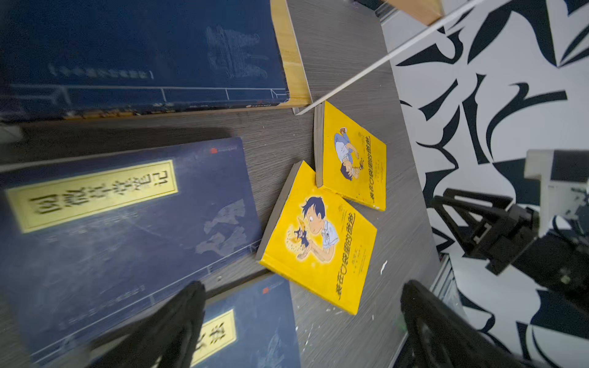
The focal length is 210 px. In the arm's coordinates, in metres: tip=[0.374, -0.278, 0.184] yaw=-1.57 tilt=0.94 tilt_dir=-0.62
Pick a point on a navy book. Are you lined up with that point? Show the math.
Navy book: pixel (117, 226)
Spot straight below the gripper: (205, 260)
Error right in the image ≈ -0.073 m
Error up in the image ≈ 0.031 m
Image right, in the arm's axes = (cos(yaw), sin(yaw)) = (cos(-1.57), sin(-1.57)) = (0.001, -1.000)
Image up, in the arm's axes = (-sin(yaw), cos(yaw)) = (1.000, 0.001)
Move = error right · image right + error up · image up = -0.073 · (0.001, -1.000) + 0.031 · (1.000, 0.001) = (0.031, 0.073) m
Target = tip + move = (0.374, -0.278) + (0.031, 0.073) = (0.405, -0.205) m
Distance to move = √(0.031² + 0.073²) = 0.079 m
Lined up (within 0.02 m)? 0.079 ≥ 0.02, so no
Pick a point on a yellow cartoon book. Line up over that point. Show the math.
Yellow cartoon book: pixel (317, 239)
Spot straight below the gripper: (205, 260)
Error right in the image ≈ 0.150 m
Error up in the image ≈ 0.016 m
Image right, in the arm's axes = (cos(yaw), sin(yaw)) = (cos(-1.57), sin(-1.57)) = (0.001, -1.000)
Image up, in the arm's axes = (-sin(yaw), cos(yaw)) = (1.000, 0.001)
Move = error right · image right + error up · image up = 0.150 · (0.001, -1.000) + 0.016 · (1.000, 0.001) = (0.016, -0.150) m
Target = tip + move = (0.374, -0.278) + (0.016, -0.150) = (0.390, -0.428) m
Distance to move = √(0.016² + (-0.150)²) = 0.151 m
Lined up already (within 0.02 m)? 0.151 ≥ 0.02, so no
